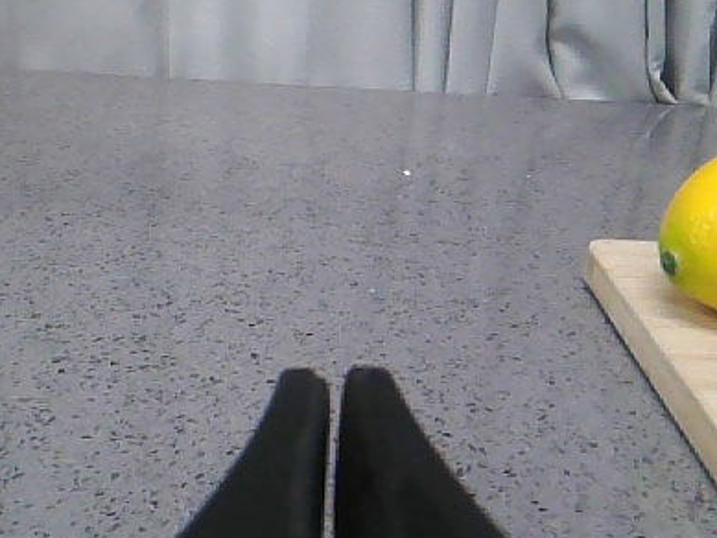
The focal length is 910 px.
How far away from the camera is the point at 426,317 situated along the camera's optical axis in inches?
14.04

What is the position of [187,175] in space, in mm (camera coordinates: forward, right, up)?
(489, -93, 50)

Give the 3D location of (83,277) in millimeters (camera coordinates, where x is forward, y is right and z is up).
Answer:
(370, -112, -3)

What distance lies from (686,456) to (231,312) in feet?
0.544

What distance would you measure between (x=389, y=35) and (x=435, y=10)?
1.60 inches

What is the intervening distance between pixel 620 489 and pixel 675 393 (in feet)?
0.144

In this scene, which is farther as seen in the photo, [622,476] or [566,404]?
[566,404]

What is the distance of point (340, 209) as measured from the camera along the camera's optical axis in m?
0.458

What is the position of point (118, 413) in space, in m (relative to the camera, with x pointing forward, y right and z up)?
(0.286, -0.074, -0.044)

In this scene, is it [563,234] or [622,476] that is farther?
[563,234]

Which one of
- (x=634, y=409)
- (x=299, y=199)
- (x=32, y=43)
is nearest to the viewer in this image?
(x=634, y=409)

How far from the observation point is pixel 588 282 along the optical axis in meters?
0.386

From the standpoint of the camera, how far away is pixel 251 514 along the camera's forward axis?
0.078m

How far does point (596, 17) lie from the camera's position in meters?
0.687

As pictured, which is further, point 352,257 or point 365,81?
point 365,81

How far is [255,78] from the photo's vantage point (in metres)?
0.698

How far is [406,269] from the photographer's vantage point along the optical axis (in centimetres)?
39.6

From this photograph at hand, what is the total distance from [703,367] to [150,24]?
51.4 centimetres

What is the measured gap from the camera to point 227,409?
292mm

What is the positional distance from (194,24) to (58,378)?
0.442 meters

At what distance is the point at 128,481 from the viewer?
25.8 centimetres

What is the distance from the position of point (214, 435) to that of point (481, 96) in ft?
1.574

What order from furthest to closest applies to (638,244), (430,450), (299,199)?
(299,199) → (638,244) → (430,450)
